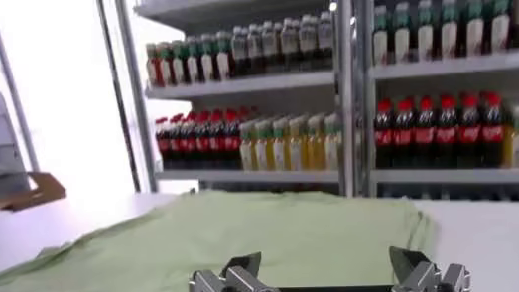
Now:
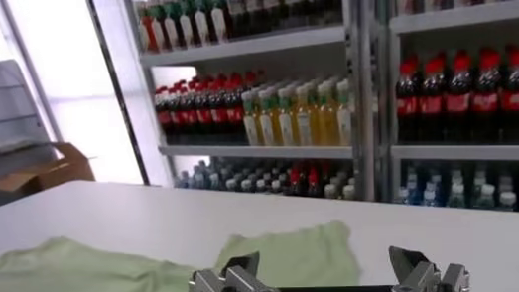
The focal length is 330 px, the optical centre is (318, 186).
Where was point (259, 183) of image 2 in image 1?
hidden
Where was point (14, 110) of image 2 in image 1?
out of view
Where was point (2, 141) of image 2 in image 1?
out of view
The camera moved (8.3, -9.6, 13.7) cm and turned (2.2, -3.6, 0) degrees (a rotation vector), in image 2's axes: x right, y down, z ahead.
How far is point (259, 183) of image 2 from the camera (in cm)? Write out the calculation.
Match in image 1: hidden, so can't triangulate
Estimated depth ~ 127.2 cm
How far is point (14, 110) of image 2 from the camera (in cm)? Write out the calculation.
Match in image 1: out of view, so can't triangulate
Estimated depth ~ 257.3 cm
